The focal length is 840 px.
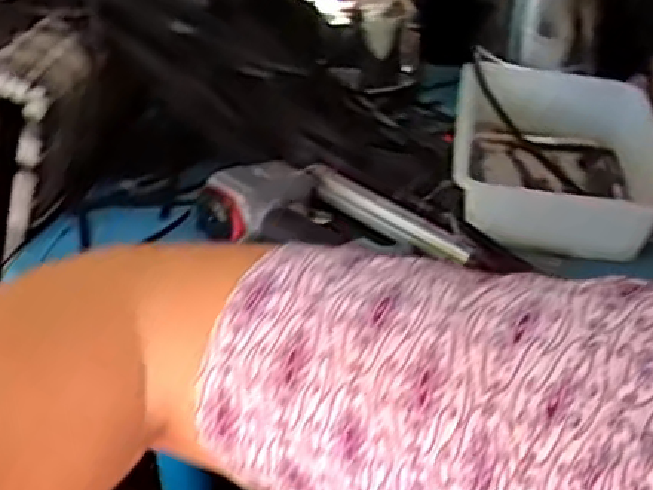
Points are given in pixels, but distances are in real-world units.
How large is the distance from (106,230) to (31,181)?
3.96 inches

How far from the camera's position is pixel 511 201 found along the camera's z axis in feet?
2.519

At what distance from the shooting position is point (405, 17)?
107.6 centimetres

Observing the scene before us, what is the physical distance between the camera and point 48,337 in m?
0.290

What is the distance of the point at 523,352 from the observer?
0.241 meters

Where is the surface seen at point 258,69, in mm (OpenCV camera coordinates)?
(-71, -185, 885)

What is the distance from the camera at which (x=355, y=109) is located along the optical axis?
38.41 inches

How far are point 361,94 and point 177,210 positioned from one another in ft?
0.905

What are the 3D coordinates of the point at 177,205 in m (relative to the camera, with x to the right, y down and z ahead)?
(-0.151, -0.040, 0.853)

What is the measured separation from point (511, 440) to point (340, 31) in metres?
0.872

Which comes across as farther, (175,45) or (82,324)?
(175,45)

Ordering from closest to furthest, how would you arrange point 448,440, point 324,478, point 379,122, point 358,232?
point 448,440, point 324,478, point 358,232, point 379,122

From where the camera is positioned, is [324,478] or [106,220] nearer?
[324,478]

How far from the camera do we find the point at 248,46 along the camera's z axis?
34.59 inches

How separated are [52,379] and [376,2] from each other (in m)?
0.836

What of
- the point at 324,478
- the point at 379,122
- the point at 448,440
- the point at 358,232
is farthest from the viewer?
the point at 379,122

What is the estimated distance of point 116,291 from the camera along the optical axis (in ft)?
1.025

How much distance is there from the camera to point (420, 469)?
259mm

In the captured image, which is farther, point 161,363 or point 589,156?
point 589,156

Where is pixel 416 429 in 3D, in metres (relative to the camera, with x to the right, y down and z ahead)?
(0.027, 0.056, 0.254)

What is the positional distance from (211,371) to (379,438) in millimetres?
67

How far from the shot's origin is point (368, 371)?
26.4cm
